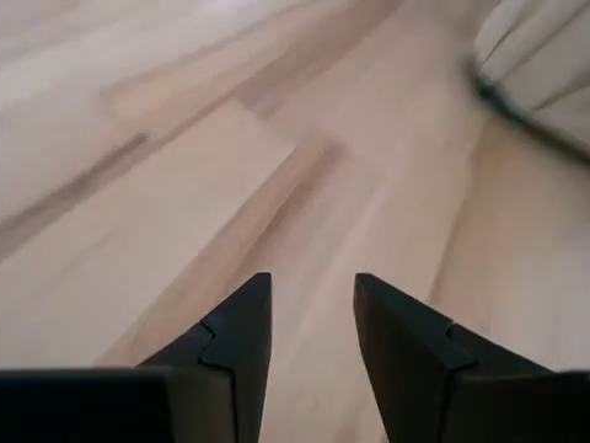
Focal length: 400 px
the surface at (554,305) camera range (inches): 9.0
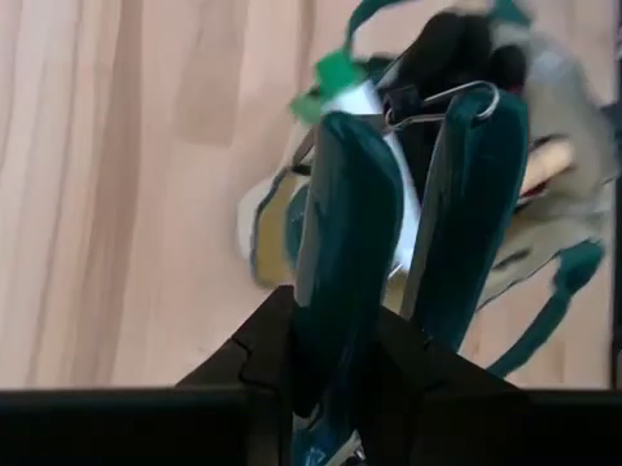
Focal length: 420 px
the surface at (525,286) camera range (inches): 15.5
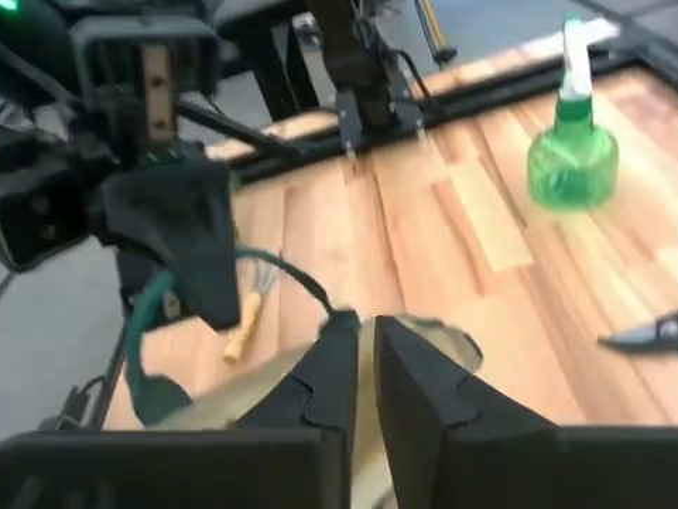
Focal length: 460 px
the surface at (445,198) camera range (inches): 22.4
